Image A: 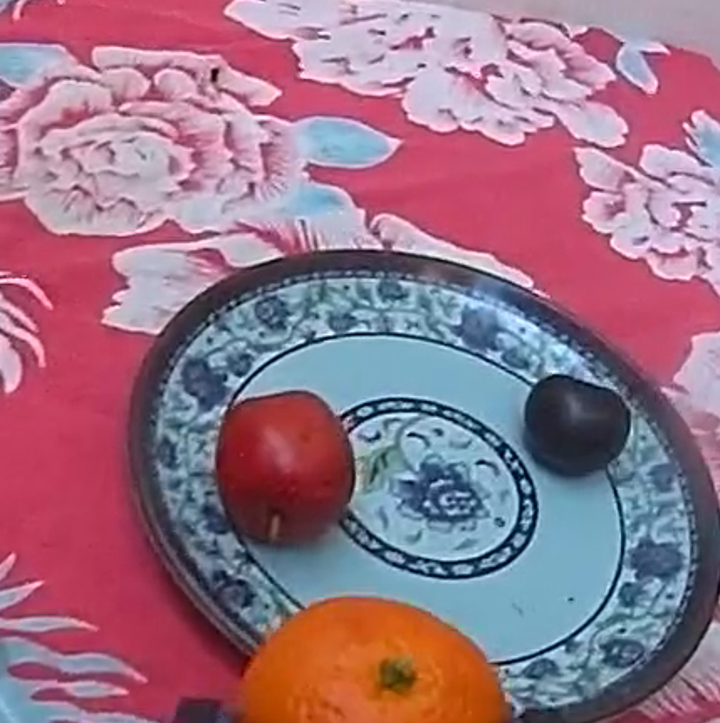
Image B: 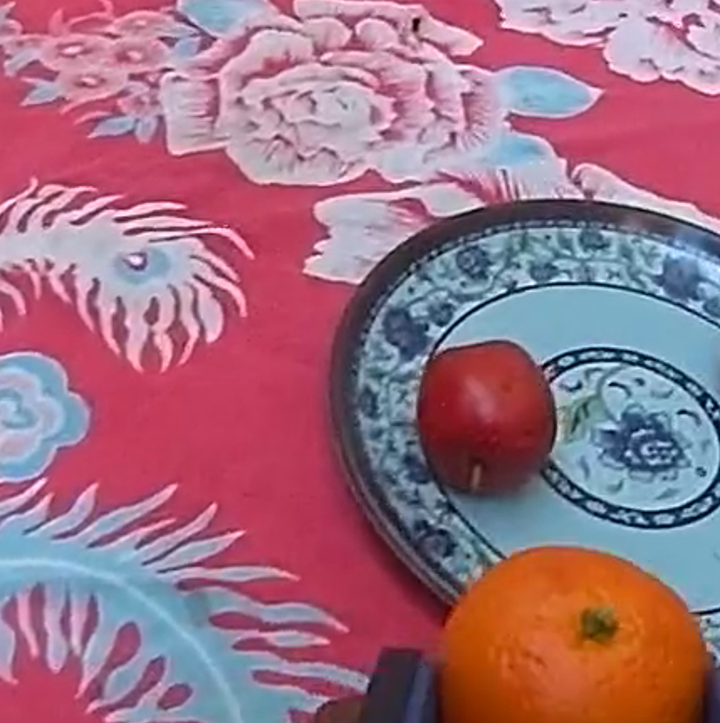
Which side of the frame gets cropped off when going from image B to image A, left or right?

left

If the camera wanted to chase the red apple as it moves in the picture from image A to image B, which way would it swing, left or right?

right

